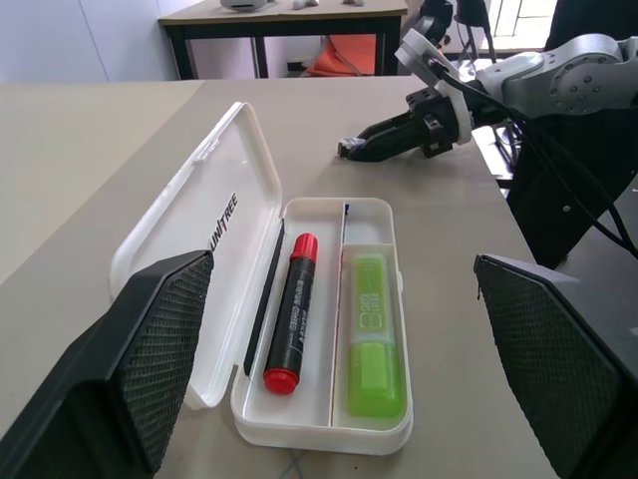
[request] How far should the jaws open to grab the green highlighter at x=373, y=379, in cm? Leave out the unit.
[reply] 2.3
[request] Please report the distance between the lens and the green highlighter at x=373, y=379. Give it in cm. Leave out the unit.
[reply] 19.0
[request] Does a 2.7 cm opening suffice to grasp the red marker at x=282, y=371 across its width?
[reply] Yes.
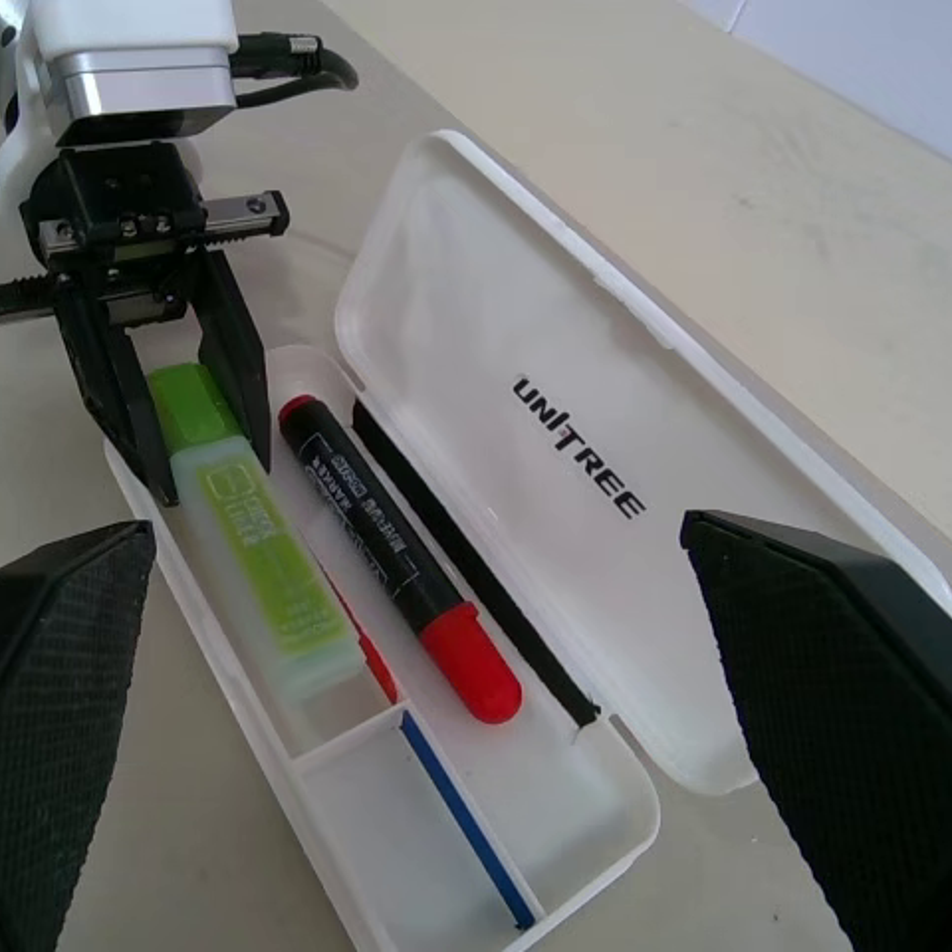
[request] Please report the distance between the lens and the green highlighter at x=276, y=599. Give it in cm. Leave out the unit.
[reply] 22.0
